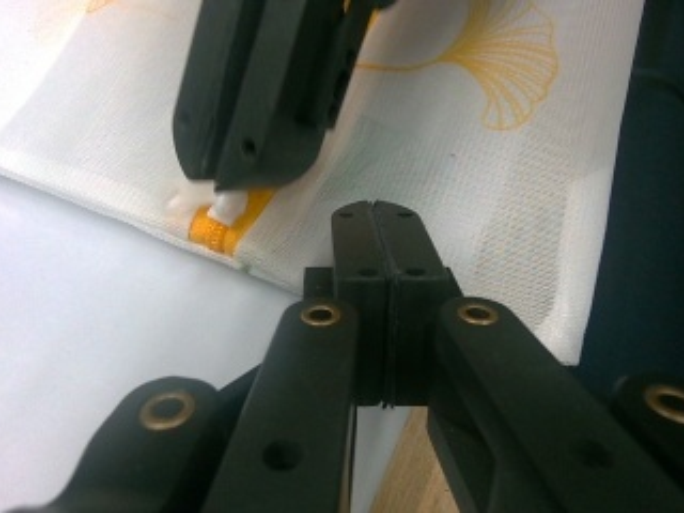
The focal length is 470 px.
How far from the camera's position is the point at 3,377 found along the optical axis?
10.7 cm

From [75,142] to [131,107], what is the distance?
1.9 centimetres

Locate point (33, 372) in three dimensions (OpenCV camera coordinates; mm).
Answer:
(-72, 27, 107)

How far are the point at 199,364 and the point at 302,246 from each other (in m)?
0.037

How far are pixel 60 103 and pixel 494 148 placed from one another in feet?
0.431

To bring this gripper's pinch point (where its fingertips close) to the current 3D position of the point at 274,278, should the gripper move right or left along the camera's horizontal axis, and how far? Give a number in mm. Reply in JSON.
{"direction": "left", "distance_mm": 21}

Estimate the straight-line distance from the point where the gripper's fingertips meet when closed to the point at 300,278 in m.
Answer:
0.018

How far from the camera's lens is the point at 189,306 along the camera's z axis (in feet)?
0.372

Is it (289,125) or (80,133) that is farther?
(80,133)

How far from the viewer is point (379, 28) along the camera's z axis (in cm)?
13.8

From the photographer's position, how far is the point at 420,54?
0.138 metres

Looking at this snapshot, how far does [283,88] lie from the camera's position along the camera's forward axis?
0.273 ft

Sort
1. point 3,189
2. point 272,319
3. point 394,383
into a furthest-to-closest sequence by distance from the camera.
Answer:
point 3,189, point 272,319, point 394,383

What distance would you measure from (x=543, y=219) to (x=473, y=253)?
0.021m

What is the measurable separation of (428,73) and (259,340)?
0.295ft

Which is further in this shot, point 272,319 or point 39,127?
point 39,127

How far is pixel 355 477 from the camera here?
3.75 inches

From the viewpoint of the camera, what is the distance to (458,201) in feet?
0.400

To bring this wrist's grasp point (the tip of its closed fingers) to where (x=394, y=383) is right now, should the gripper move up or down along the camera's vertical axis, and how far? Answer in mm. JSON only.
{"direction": "down", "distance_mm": 23}

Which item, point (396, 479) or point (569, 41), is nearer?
point (396, 479)

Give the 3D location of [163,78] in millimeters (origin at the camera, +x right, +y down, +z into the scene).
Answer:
(-57, -57, 147)

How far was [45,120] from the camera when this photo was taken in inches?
5.52

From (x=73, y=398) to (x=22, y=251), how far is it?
4.6 cm

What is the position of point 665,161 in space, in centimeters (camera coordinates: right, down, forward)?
(12.6, -3.7, 17.9)

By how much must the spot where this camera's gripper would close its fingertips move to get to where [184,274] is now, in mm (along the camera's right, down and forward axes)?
(-45, 9, 10)

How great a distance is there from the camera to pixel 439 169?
126mm

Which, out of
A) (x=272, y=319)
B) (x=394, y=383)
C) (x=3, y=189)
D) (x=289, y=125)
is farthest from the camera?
(x=3, y=189)
